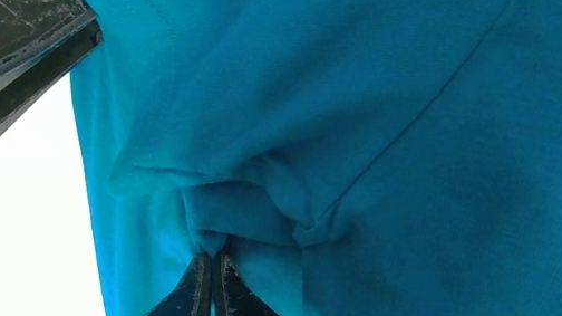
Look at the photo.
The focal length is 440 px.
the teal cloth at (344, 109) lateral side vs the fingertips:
right
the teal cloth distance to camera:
10.3 centimetres
